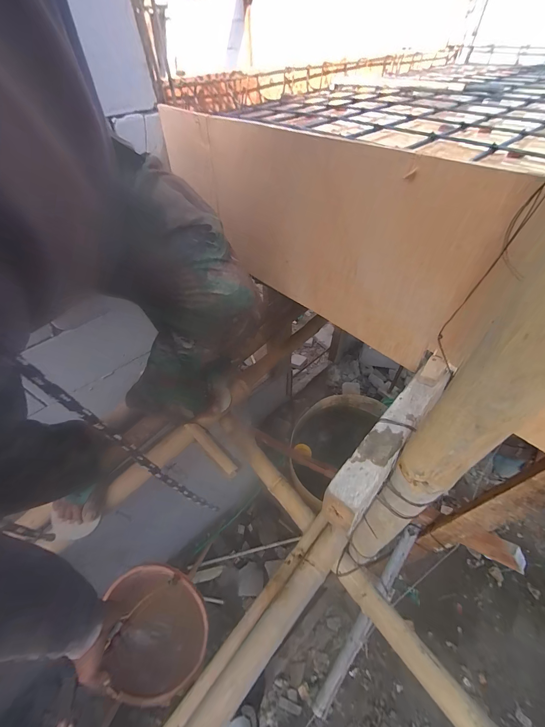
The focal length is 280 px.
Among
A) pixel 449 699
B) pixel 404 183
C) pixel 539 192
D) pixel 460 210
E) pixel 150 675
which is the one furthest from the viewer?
pixel 150 675

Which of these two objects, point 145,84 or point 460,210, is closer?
point 460,210

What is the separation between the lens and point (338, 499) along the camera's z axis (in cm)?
29.6

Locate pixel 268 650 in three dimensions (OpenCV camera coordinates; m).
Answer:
(-0.008, 0.570, 0.553)

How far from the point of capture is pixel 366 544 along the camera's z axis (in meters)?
0.629

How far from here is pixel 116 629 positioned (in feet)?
1.908

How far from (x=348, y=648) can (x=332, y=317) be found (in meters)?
0.942

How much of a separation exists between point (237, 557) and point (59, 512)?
7.226 feet

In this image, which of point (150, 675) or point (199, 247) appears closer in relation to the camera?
point (199, 247)

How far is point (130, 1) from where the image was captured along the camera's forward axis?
514 mm

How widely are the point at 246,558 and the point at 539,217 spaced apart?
9.385ft

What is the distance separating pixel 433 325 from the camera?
1.276ft

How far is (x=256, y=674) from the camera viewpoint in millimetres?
530

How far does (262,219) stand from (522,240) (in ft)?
1.347

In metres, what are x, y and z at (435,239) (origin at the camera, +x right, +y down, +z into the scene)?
(0.194, -0.147, 0.331)

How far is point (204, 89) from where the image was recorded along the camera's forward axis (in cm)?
112.1

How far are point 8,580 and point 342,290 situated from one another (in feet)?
1.902

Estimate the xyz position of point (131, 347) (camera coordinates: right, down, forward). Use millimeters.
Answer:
(-465, -53, 920)

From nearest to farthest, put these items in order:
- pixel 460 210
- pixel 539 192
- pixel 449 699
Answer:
pixel 539 192, pixel 460 210, pixel 449 699

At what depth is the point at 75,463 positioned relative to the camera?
2.403 ft

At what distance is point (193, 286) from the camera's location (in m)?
0.445

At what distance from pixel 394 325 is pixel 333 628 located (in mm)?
2724

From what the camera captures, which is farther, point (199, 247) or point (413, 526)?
point (413, 526)
